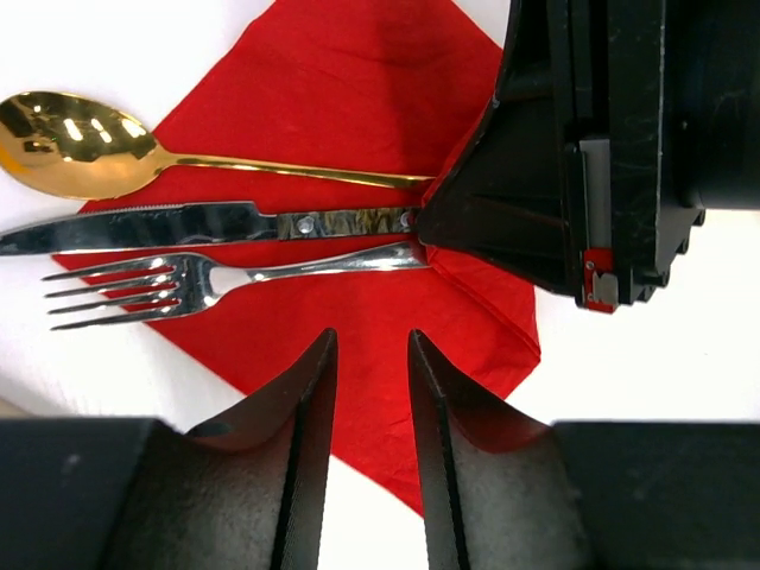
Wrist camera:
Operator: State whether the silver utensil located at (207, 222) appears left or right of the gripper. Return JSON.
Robot: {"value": "left"}
Operator: Sideways distance, fingertips to the gold spoon located at (67, 145) in cm? No need to be exact. Return JSON. Positive means left.
Robot: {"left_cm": 11}
Operator: Checking alignment with the fork located at (191, 282): does the arm go left or right? Return JSON.
Robot: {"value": "left"}
